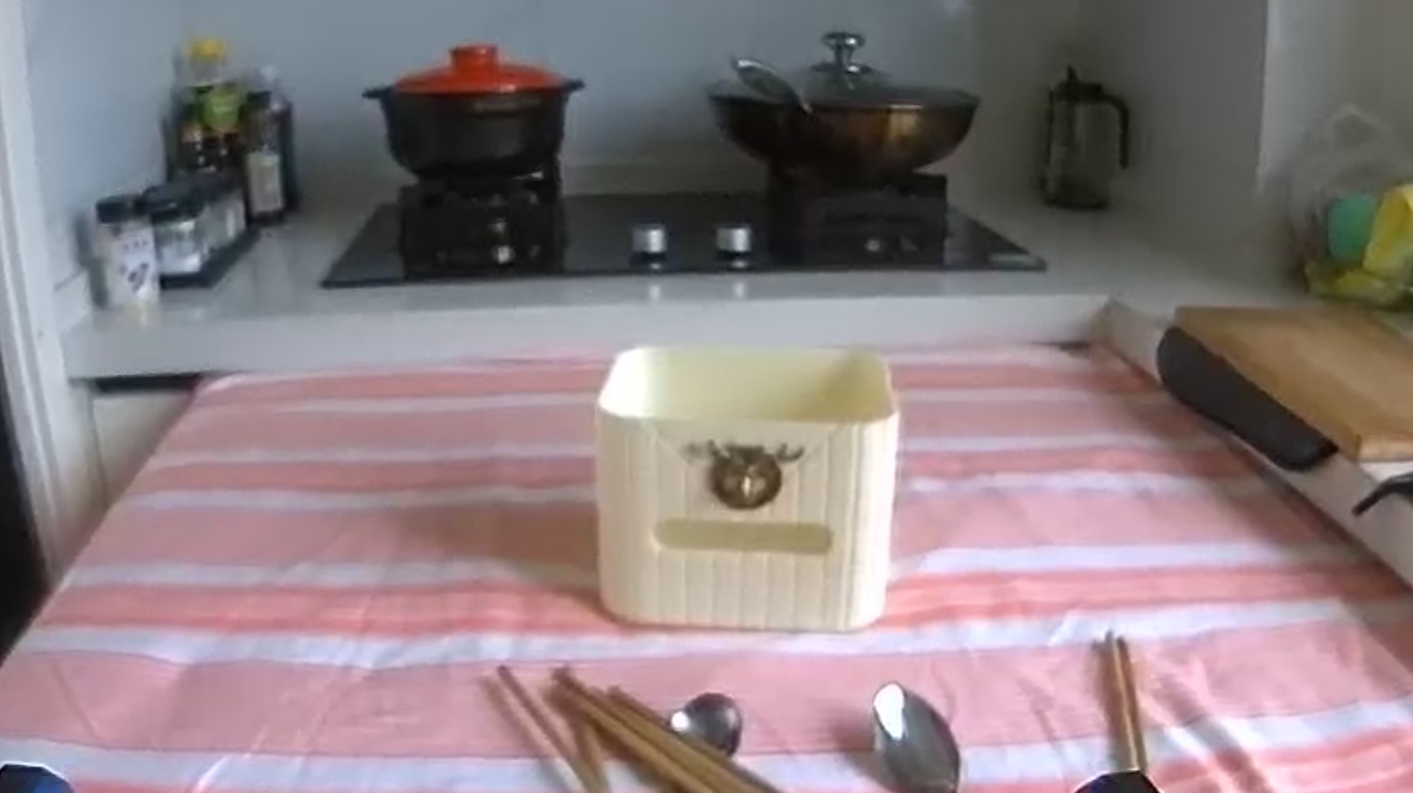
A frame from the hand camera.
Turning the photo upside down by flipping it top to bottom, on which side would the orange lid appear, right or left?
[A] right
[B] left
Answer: [B]
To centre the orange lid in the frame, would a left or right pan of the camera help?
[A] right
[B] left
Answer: [B]
